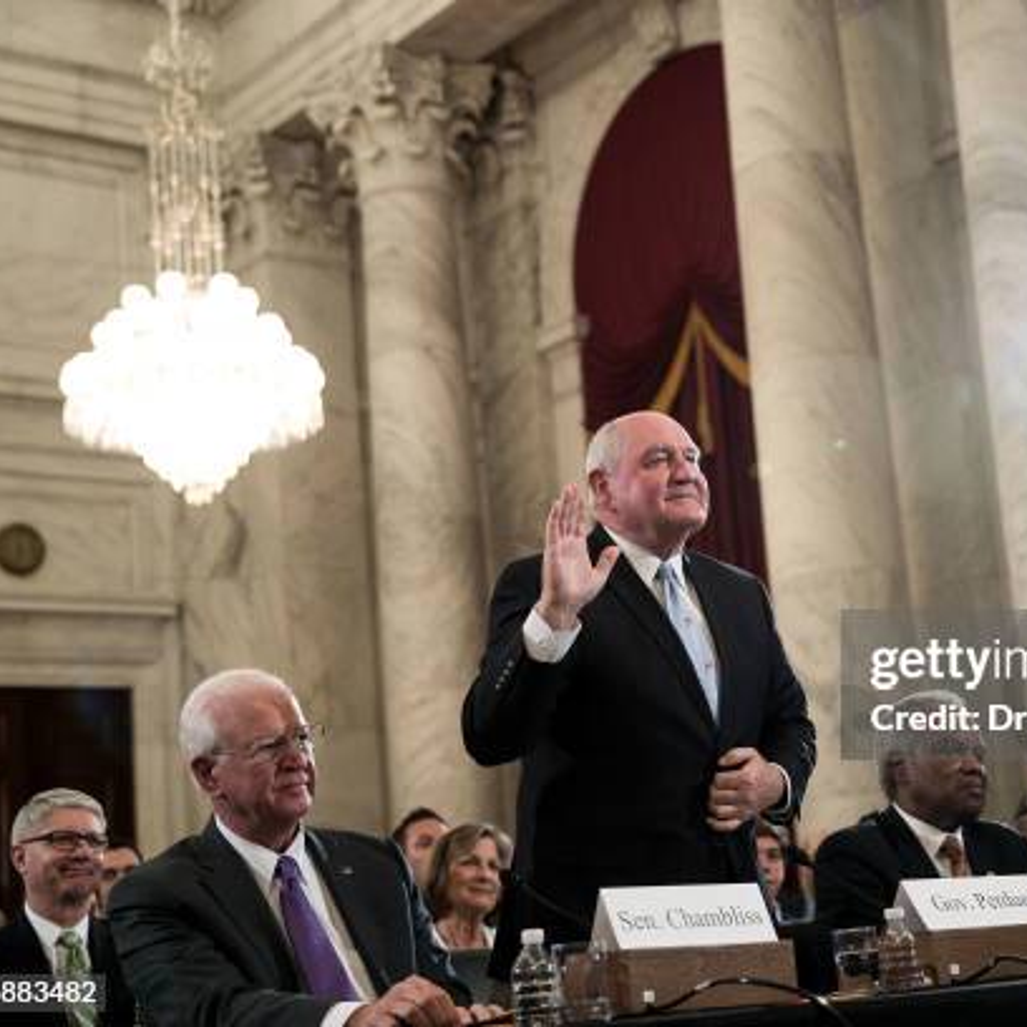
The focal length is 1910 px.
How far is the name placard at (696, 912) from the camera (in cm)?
282.6
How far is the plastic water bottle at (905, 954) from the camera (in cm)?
312.1
